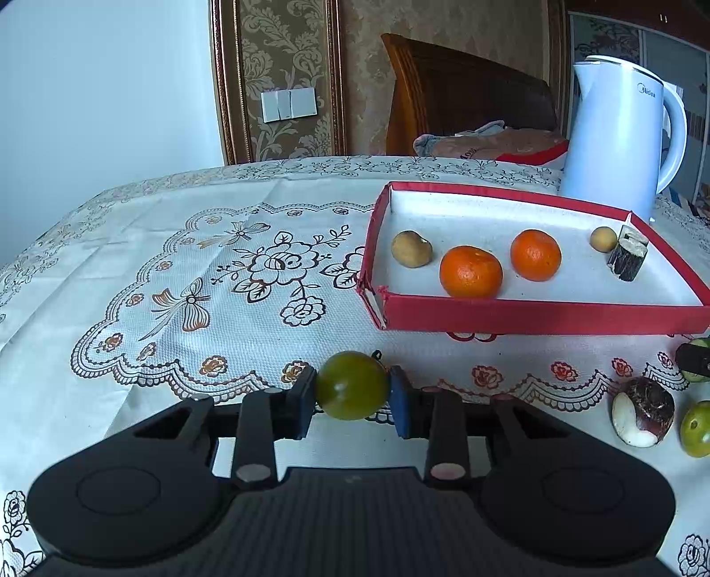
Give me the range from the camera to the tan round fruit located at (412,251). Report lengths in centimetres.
Roughly 24.9 centimetres.
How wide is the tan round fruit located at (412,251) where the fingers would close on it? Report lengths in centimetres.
Roughly 3.3 centimetres.
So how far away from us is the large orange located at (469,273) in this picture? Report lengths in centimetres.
Somewhere near 20.9 centimetres.
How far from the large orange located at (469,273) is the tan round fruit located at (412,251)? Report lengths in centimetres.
Looks like 5.4 centimetres.
